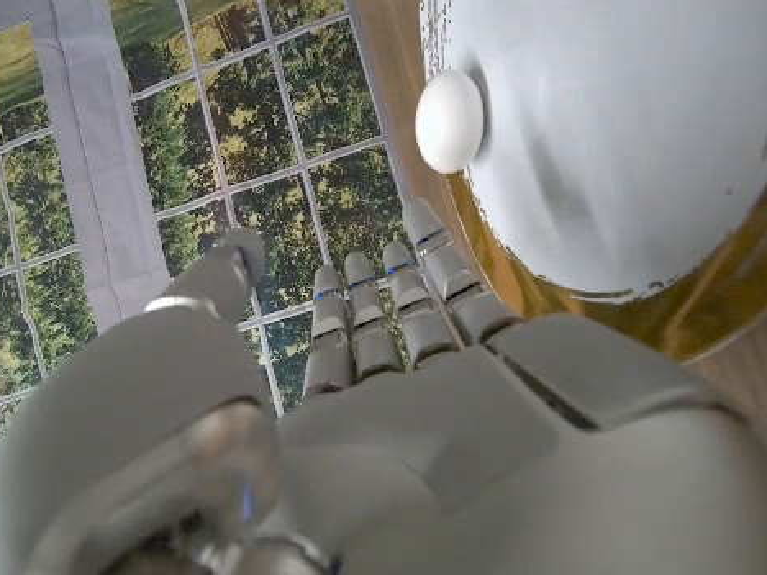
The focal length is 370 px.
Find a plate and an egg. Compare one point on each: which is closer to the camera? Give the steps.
Plate: pixel (644, 166), depth ≈ 12.6 cm
Egg: pixel (449, 120), depth ≈ 22.5 cm
Compare the depths: 12.6 < 22.5
Closer to the camera: plate
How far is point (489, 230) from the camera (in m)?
0.26
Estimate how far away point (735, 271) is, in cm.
9.9
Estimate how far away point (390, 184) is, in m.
0.55
